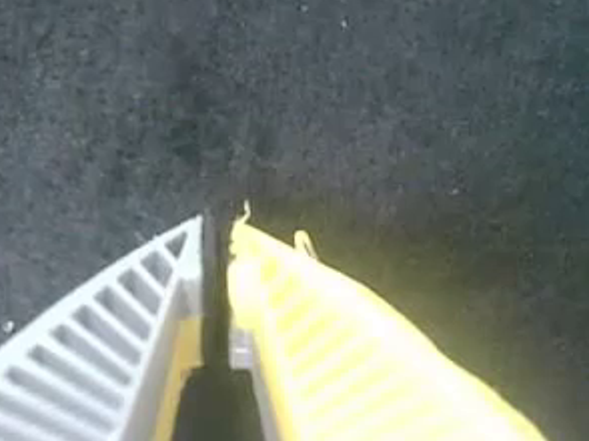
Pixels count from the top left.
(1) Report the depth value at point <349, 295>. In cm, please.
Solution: 11.3 cm from the camera.
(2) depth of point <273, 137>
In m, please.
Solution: Around 0.139 m.
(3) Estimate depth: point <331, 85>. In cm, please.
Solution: Maybe 13.9 cm.
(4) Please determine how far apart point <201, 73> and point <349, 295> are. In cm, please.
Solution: I get 4.8 cm.
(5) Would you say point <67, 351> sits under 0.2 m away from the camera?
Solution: Yes.
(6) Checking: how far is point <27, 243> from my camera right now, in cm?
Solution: It's roughly 13.9 cm from the lens.
